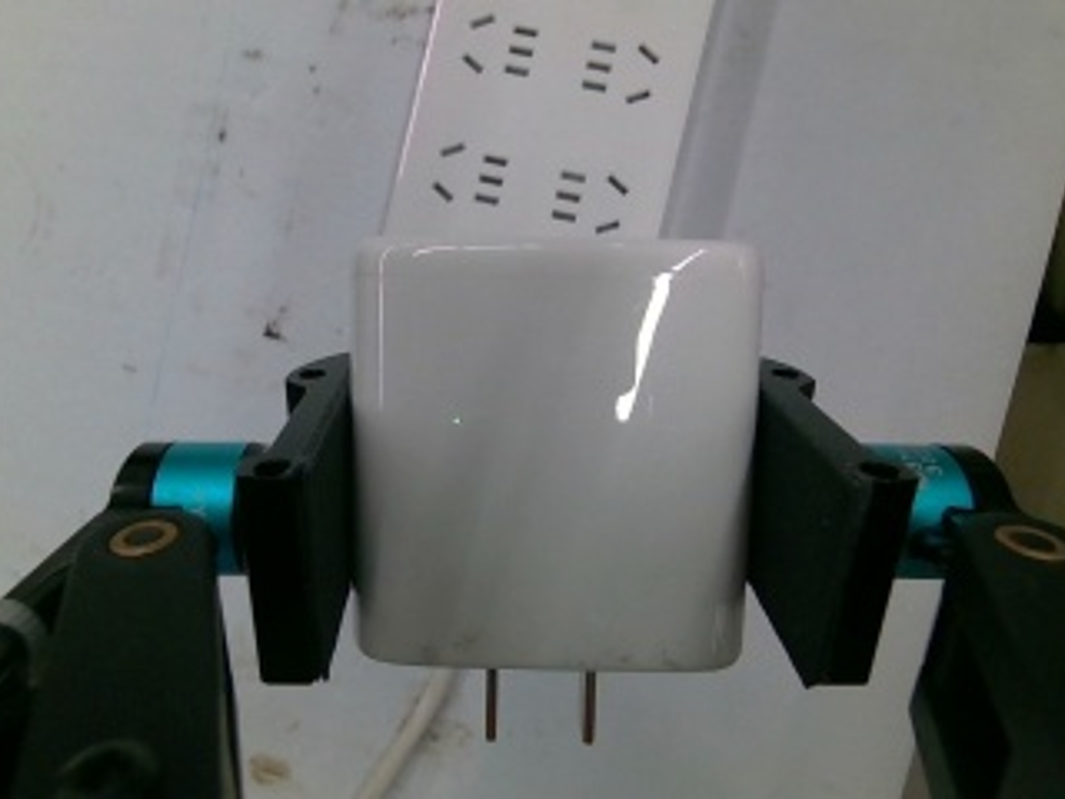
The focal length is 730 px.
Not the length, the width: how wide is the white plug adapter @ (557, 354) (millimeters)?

About 40 millimeters

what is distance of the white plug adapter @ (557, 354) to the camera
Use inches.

About 2.9 inches

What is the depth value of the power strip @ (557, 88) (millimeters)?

About 228 millimeters

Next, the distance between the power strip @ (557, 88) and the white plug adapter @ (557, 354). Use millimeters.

About 183 millimeters

